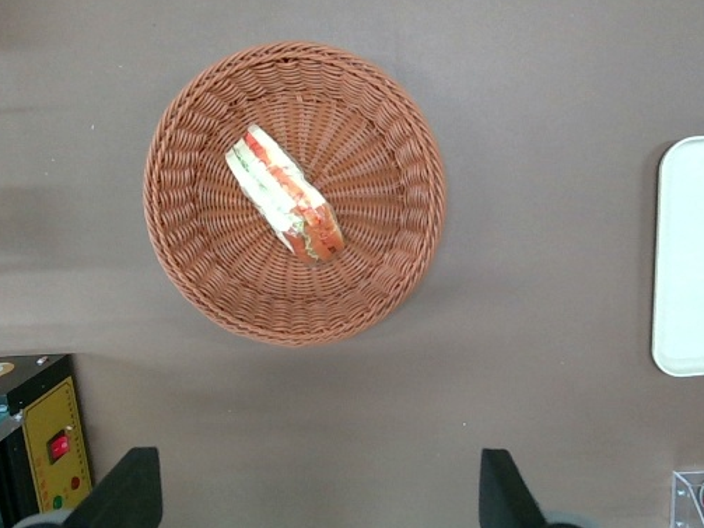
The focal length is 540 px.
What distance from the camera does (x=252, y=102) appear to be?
1.830ft

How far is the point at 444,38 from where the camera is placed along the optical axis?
0.554m

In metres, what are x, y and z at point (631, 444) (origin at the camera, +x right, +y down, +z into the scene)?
(0.333, 0.215, 0.628)

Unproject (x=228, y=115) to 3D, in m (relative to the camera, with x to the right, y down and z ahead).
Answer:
(-0.125, -0.150, 0.558)

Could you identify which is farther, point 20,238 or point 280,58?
point 20,238

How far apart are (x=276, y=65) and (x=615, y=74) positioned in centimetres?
34.4

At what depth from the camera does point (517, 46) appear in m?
0.554

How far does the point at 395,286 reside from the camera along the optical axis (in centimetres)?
55.3

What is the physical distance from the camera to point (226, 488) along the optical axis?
0.650 metres

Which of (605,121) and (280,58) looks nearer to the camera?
(280,58)

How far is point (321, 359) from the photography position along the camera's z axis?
618mm

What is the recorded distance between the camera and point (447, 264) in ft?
1.953

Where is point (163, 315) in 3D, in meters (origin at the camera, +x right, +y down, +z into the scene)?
(-0.212, 0.059, 0.614)

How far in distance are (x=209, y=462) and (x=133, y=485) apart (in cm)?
56.0

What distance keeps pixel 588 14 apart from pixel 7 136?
2.011 ft

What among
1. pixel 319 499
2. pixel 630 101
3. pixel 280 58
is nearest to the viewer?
pixel 280 58

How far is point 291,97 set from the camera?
1.827 feet

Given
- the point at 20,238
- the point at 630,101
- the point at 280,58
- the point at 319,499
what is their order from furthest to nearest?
the point at 319,499 > the point at 20,238 > the point at 630,101 > the point at 280,58

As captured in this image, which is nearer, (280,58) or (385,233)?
(280,58)

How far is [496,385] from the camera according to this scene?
0.619 metres

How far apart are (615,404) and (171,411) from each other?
20.45 inches

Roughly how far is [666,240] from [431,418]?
32.7 cm

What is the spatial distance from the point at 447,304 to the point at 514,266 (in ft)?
0.277
